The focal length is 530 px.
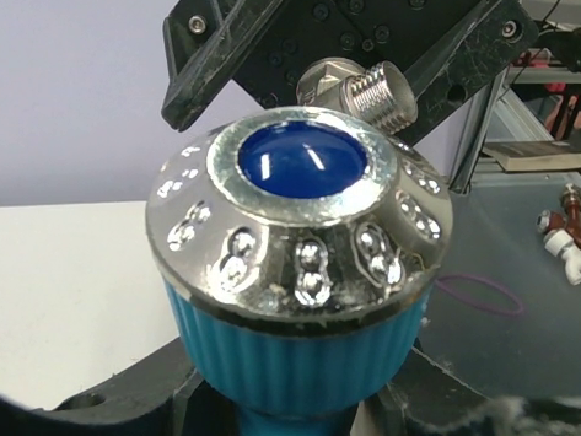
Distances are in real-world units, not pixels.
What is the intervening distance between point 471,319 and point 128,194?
580 millimetres

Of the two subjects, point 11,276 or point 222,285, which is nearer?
point 222,285

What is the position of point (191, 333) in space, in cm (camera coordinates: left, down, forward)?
(1.4, 1.7, 7.8)

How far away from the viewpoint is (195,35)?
21.1cm

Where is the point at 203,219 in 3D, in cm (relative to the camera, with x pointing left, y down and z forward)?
(1.2, 0.0, 7.4)

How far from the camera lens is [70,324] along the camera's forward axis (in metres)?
0.67

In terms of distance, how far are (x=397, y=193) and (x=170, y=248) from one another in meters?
0.03

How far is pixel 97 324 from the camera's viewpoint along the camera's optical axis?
673mm

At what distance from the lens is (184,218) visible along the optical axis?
0.247 ft

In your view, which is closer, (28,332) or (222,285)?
(222,285)

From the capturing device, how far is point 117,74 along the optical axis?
779 millimetres

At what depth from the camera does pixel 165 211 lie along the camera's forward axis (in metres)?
0.08

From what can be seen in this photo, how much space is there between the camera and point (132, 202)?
915 millimetres

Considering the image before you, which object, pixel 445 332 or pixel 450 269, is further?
pixel 450 269

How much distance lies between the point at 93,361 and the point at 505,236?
619mm

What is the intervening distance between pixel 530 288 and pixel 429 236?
2.442 ft

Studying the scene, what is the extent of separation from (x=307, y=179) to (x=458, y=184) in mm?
863

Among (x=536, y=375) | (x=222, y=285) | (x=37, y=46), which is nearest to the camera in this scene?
(x=222, y=285)

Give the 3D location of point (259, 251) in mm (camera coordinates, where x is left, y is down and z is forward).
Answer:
(4, 4, 71)

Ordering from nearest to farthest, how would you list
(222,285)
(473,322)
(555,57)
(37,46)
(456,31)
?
(222,285) < (456,31) < (473,322) < (37,46) < (555,57)

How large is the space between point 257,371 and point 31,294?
0.72m

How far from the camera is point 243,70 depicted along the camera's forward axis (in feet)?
0.73

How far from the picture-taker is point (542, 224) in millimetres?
812
